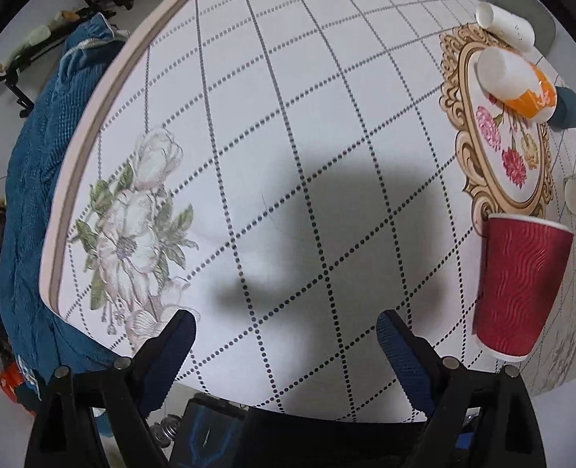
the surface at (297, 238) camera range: 17.4 cm
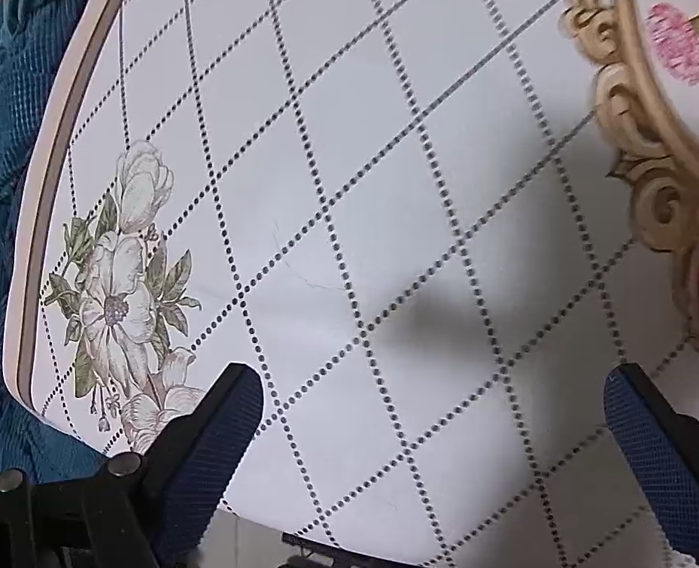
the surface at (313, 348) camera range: 23.8 cm
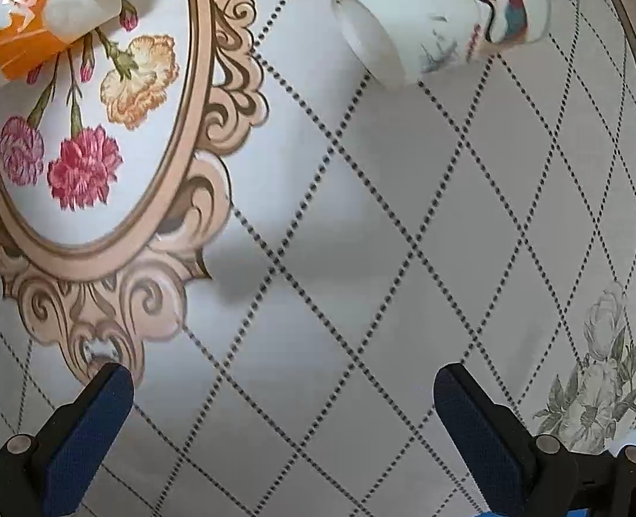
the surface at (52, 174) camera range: 15.6 cm
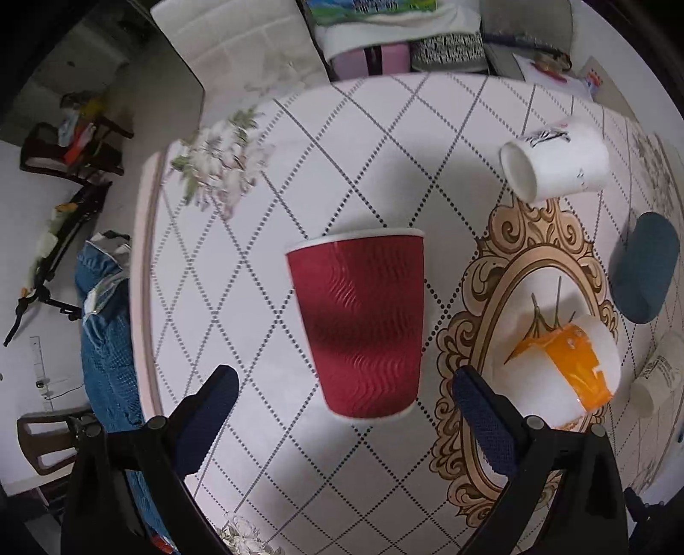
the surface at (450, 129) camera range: 20.7 cm
